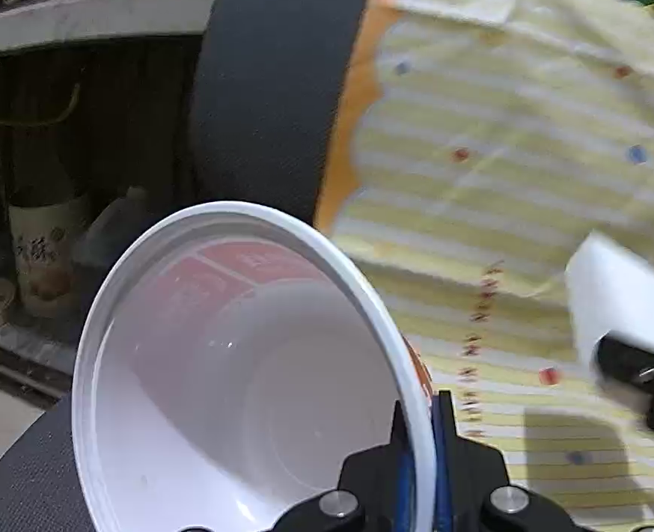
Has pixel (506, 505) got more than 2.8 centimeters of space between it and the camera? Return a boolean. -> true
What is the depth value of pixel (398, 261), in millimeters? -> 353 millimeters, roughly.
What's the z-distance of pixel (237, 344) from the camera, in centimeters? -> Roughly 16.7 centimeters.
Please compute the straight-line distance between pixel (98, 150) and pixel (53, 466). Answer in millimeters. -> Best guess: 874 millimeters.
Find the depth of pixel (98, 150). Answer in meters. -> Approximately 0.923 meters.
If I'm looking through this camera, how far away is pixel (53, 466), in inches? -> Around 8.5 inches.
